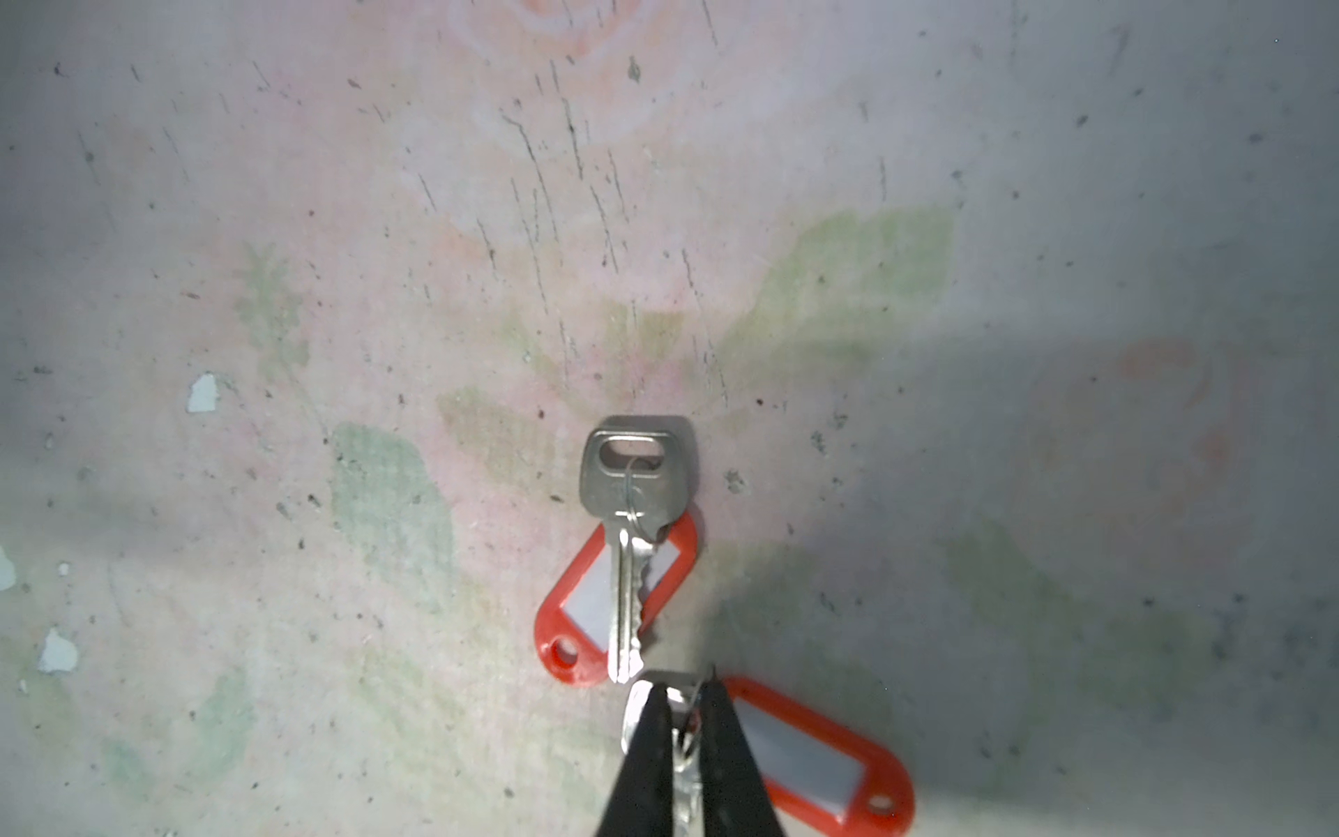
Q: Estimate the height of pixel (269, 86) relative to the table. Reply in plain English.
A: Its height is 0.0 inches.
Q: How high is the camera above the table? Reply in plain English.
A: It's 4.1 inches up.
